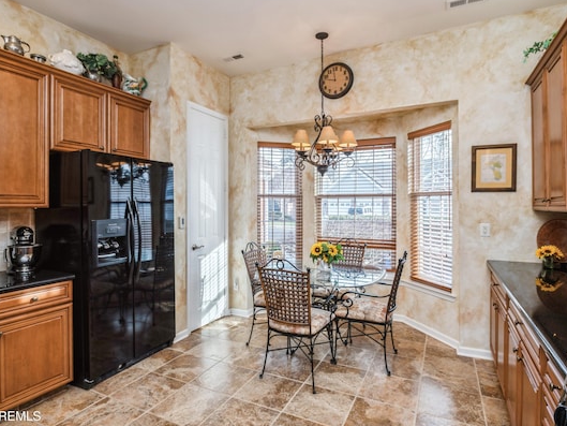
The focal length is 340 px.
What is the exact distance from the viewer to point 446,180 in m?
3.68

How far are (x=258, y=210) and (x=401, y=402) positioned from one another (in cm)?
286

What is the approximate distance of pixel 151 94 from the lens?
12.1 feet

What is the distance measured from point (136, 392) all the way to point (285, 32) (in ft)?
11.4

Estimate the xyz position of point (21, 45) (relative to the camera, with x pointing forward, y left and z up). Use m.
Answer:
(2.72, 2.12, 1.36)

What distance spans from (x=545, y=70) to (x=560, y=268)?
5.00ft

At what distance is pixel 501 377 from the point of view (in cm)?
248

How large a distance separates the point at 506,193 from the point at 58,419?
399 cm

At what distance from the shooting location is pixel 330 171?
476 cm

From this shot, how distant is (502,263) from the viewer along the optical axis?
3078 mm

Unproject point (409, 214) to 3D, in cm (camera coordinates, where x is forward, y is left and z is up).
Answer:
(418, -153, -1)

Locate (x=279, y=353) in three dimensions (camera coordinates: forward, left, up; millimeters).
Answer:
(3375, 44, -1376)

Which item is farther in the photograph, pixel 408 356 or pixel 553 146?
pixel 408 356

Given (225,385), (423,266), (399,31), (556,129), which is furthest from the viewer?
(423,266)

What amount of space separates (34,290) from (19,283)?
106 millimetres

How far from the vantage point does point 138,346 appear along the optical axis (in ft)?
10.3

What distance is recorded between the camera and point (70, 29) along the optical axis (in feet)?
10.7

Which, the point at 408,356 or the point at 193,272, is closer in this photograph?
the point at 408,356

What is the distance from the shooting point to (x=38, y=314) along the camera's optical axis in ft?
8.14

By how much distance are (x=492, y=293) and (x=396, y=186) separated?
5.67 ft

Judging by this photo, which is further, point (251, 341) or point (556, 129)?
point (251, 341)

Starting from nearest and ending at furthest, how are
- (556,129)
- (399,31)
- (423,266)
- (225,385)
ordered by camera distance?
(556,129) → (225,385) → (399,31) → (423,266)

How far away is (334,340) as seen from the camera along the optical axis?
3.50m
